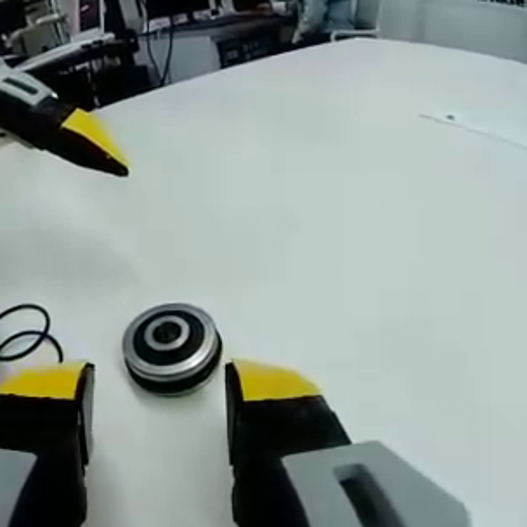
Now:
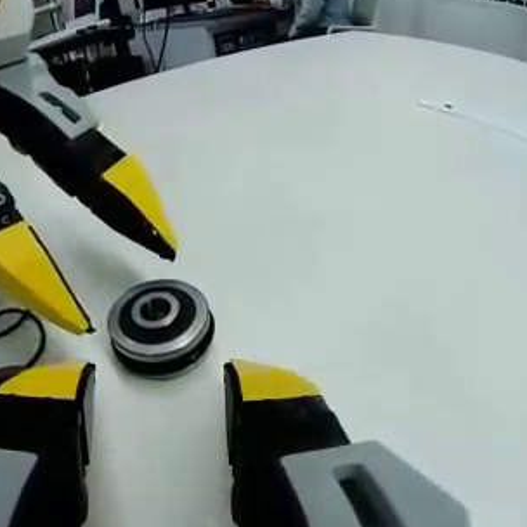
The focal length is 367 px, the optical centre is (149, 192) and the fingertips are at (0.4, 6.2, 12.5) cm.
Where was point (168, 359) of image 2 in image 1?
[179, 378]
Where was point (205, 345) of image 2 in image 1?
[213, 365]
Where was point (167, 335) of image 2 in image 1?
[178, 356]
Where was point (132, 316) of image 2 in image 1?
[145, 339]
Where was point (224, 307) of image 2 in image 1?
[224, 309]
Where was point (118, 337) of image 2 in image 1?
[132, 358]
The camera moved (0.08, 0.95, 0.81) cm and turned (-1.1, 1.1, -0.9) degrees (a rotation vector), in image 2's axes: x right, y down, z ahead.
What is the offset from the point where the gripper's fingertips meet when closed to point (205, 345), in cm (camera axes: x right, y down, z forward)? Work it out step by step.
Match in image 1: (213, 365)
Lens distortion: too large to triangulate
Depth ≈ 13.4 cm
Right of the camera ≈ 2.2 cm
Down from the camera ≈ 6.0 cm
From the fingertips = (right, down, depth) − fingertips = (2.2, 6.0, 13.4) − (0.4, 6.2, 12.5) = (1.8, -0.2, 0.9) cm
Would the fingertips close on that exact spot? maybe
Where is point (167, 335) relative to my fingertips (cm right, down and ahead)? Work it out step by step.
Match in image 1: (178, 356)
Lens distortion: too large to triangulate
Depth ≈ 13.1 cm
Right of the camera ≈ 0.7 cm
Down from the camera ≈ 5.4 cm
From the fingertips = (right, down, depth) − fingertips = (0.7, 5.4, 13.1) − (0.4, 6.2, 12.5) = (0.3, -0.8, 0.6) cm
Would the fingertips close on that exact spot? maybe
